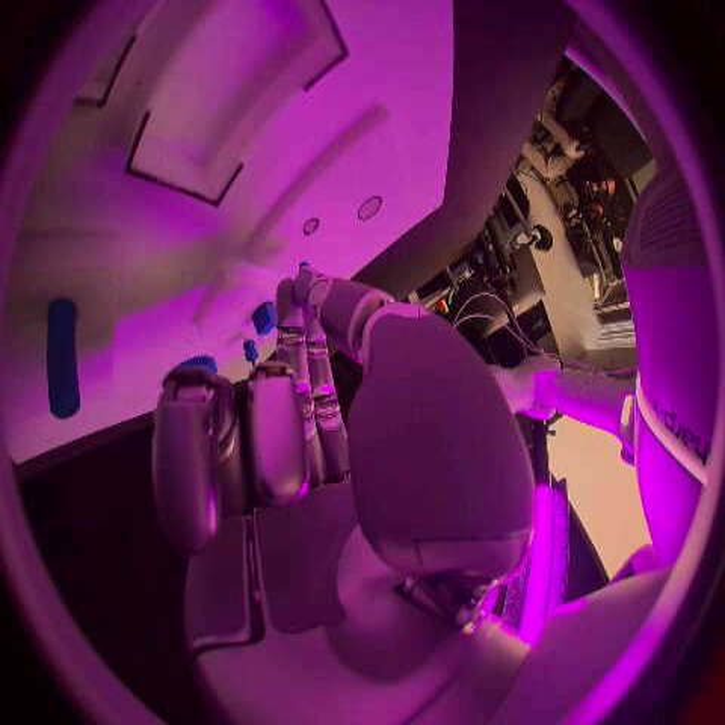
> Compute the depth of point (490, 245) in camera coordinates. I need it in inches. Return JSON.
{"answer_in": 18.6}
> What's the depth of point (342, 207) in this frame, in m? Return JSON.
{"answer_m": 0.130}
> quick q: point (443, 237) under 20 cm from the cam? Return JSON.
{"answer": false}
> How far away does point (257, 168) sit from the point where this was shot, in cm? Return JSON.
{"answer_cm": 7.2}
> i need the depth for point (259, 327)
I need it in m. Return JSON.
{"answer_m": 0.171}
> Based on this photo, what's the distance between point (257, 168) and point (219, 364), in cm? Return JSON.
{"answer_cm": 20.8}
